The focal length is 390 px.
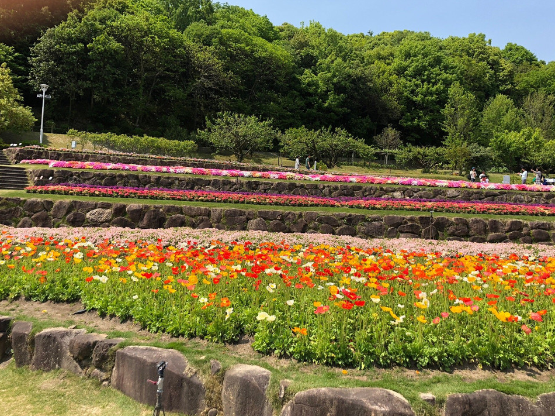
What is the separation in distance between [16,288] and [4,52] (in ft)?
130

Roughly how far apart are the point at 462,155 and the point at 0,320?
39.4 meters

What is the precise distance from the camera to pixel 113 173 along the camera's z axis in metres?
15.4

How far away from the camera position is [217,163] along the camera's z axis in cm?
2510

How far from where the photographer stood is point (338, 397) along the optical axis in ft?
8.17

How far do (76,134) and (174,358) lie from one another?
99.5 ft

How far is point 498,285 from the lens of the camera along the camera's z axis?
4742 mm

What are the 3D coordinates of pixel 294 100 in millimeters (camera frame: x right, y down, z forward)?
(2042, -13252, 48389)

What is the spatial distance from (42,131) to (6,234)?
2778 centimetres

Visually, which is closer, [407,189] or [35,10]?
[407,189]

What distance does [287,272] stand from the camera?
489cm

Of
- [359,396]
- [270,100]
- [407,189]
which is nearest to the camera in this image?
[359,396]

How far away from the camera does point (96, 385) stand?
3.20 meters

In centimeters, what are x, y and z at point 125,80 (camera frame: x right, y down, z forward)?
(-1512, -1271, 3889)

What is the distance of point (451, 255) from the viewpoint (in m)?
7.70

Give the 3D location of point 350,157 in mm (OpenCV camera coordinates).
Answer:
(7788, -5420, 41996)

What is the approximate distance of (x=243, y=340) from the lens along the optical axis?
139 inches

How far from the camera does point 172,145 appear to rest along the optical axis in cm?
2950

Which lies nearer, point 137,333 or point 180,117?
point 137,333

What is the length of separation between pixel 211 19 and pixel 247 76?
1301cm

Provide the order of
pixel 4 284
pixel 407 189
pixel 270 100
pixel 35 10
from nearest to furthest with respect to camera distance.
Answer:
1. pixel 4 284
2. pixel 407 189
3. pixel 35 10
4. pixel 270 100

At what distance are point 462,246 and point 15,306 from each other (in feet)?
27.8

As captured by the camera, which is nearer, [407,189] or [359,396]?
[359,396]
